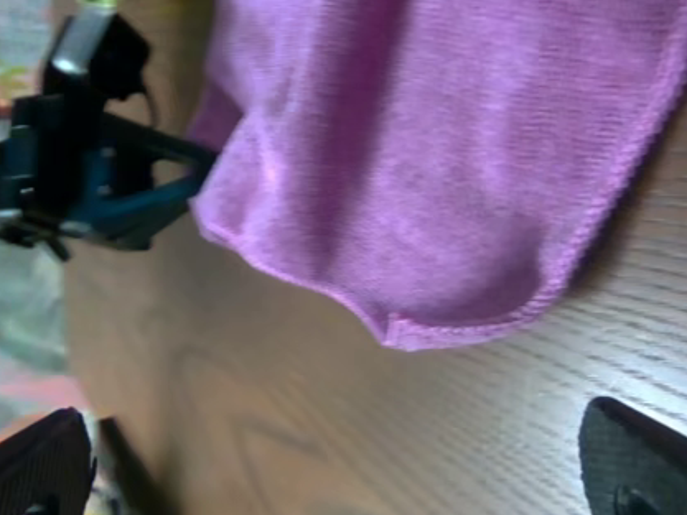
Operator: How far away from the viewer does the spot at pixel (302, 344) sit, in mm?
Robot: 266 mm.
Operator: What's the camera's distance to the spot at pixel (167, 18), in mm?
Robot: 382 mm.
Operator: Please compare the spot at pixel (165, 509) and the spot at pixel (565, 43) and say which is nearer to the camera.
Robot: The spot at pixel (565, 43).
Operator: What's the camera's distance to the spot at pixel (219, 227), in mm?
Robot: 235 mm.
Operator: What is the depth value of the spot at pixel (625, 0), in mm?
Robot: 126 mm.
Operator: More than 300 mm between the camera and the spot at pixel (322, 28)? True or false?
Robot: False.
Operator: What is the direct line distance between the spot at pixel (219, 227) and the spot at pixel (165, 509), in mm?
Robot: 375 mm.
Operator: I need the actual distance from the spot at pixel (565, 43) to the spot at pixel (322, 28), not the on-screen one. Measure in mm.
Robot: 82 mm.
